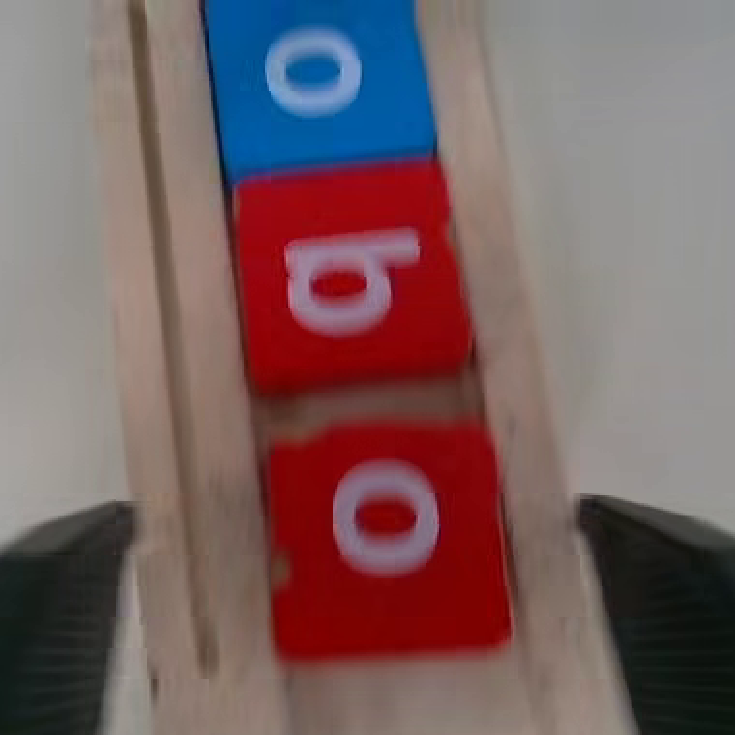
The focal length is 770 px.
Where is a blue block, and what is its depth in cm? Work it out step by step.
Location: (347, 99)
Opposite edges: (215, 91), (422, 64)
Size in the image = sqrt((422 - 215)^2 + (91 - 64)^2) = 209 px
Actual size ≈ 3.2 cm
Distance from the camera = focal length * actual size / size in the image = 770 * 3.2 / 209 = 11.8 cm
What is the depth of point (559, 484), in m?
0.109
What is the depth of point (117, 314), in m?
0.116
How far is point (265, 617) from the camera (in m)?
0.104
